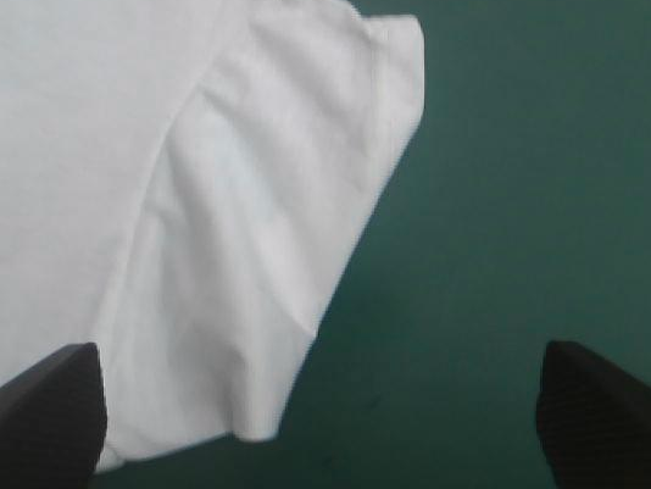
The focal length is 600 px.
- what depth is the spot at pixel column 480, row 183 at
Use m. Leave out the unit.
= 0.278
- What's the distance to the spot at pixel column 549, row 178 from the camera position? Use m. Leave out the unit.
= 0.280
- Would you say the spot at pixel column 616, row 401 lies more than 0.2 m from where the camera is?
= no
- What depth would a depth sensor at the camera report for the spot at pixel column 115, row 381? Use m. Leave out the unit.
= 0.260
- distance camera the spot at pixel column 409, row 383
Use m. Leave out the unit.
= 0.275
